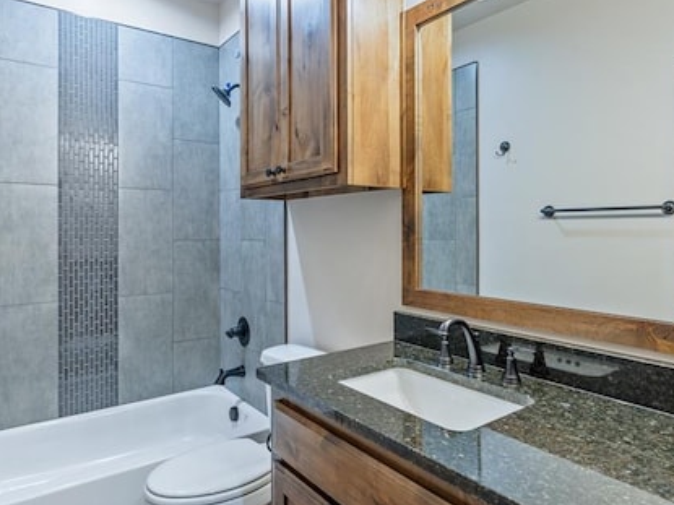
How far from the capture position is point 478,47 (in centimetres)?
140

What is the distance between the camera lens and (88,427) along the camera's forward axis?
8.09ft

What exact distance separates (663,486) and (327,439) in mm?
600

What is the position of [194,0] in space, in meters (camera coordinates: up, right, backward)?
(1.52, -0.86, -2.78)

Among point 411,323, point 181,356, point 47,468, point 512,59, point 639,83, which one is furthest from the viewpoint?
point 181,356

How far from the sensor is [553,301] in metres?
1.23

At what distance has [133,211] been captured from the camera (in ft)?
8.59

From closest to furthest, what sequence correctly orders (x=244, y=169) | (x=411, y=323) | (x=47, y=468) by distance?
(x=411, y=323), (x=244, y=169), (x=47, y=468)

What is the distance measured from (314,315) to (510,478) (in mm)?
1422

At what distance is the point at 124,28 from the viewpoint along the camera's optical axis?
254 cm

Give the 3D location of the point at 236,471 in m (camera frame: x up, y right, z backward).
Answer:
(-0.80, -0.37, -1.78)

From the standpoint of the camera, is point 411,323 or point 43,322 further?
point 43,322

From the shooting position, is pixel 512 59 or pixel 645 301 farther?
pixel 512 59

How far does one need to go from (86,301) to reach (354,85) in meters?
1.89

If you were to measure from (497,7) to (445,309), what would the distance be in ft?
2.90

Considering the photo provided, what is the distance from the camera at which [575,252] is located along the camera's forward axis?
1.19m

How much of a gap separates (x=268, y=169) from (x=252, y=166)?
0.15 m

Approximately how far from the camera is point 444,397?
126cm

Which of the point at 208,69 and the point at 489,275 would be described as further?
the point at 208,69

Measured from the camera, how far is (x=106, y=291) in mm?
2549

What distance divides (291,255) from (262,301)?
42 centimetres

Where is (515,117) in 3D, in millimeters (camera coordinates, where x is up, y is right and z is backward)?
(379, 498, -1336)

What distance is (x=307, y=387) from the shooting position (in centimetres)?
114
